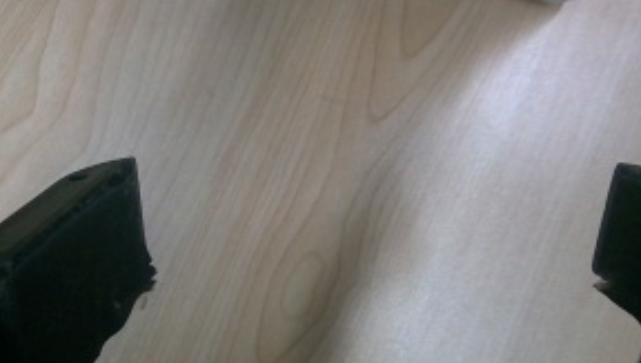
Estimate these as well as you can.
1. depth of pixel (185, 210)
about 177 mm
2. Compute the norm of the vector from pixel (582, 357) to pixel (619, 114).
about 92 mm
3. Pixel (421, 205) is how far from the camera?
about 179 mm
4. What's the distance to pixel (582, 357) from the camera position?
about 177 mm
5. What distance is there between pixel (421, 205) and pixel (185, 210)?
about 87 mm
